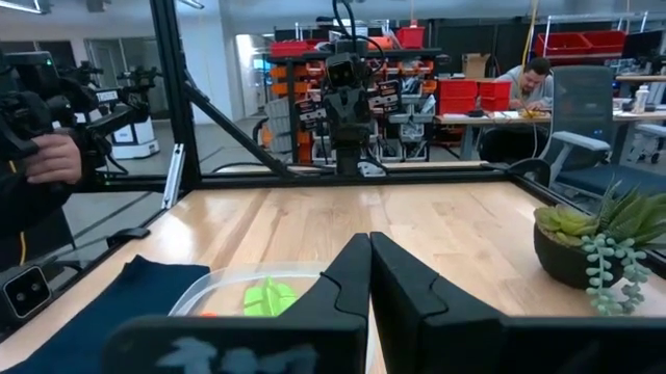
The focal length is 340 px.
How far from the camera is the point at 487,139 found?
8.555 feet

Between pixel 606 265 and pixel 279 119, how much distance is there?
109.89 inches

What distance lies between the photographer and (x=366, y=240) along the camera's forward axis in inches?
3.81

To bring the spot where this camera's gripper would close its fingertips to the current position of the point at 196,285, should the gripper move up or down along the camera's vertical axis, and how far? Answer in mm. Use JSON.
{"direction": "down", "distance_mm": 89}

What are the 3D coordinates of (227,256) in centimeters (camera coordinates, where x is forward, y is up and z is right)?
(47.4, -9.6, -15.1)

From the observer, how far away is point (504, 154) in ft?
8.406

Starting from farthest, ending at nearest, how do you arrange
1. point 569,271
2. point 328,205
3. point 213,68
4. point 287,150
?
point 213,68 > point 287,150 > point 328,205 > point 569,271

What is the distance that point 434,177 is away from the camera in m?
0.749

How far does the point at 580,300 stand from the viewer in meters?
0.360

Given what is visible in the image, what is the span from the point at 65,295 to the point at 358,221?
40.7cm

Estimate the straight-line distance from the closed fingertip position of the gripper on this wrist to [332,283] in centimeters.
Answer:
4.1

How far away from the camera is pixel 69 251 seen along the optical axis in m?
2.109

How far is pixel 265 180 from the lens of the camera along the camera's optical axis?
75.1 centimetres

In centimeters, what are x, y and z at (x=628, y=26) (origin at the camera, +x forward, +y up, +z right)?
(382.7, 185.8, 336.2)

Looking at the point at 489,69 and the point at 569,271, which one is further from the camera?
the point at 489,69

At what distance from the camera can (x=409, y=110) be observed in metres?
2.179

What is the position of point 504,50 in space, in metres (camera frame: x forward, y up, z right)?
(3.672, 1.520, 1.864)

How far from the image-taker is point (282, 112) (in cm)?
289.6

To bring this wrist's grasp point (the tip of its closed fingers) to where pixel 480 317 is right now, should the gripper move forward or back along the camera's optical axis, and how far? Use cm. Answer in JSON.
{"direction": "back", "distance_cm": 5.4}

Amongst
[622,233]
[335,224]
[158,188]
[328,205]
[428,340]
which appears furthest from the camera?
[158,188]

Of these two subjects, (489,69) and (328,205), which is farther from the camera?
(489,69)

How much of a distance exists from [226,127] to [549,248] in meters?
0.610

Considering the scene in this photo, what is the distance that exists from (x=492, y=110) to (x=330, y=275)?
105.77 inches

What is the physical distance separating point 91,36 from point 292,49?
3.152 m

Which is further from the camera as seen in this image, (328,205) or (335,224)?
(328,205)

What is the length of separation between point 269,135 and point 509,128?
6.655 ft

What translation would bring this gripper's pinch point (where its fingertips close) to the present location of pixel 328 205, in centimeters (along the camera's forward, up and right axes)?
(53.8, -1.4, -2.3)
